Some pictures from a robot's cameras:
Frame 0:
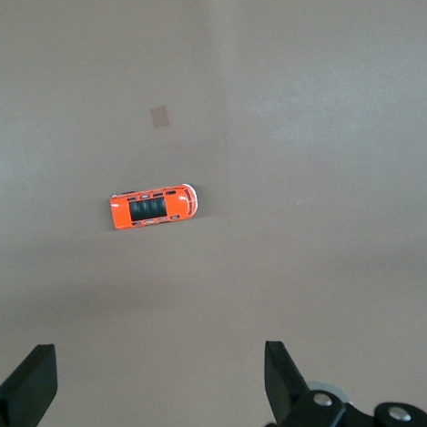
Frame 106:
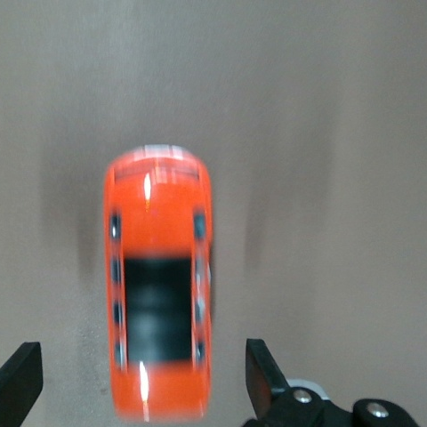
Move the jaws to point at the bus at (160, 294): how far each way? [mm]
right: 7 millimeters, up: 30 millimeters
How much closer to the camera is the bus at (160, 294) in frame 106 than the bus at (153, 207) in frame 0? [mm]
340 millimeters
